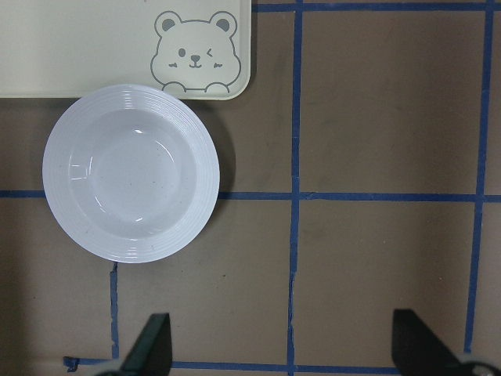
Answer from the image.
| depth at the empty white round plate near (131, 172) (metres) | 0.478 |
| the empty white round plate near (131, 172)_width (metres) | 0.223 |
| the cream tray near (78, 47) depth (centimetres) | 46.7 |
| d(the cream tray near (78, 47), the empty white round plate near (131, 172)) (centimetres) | 17.5 |
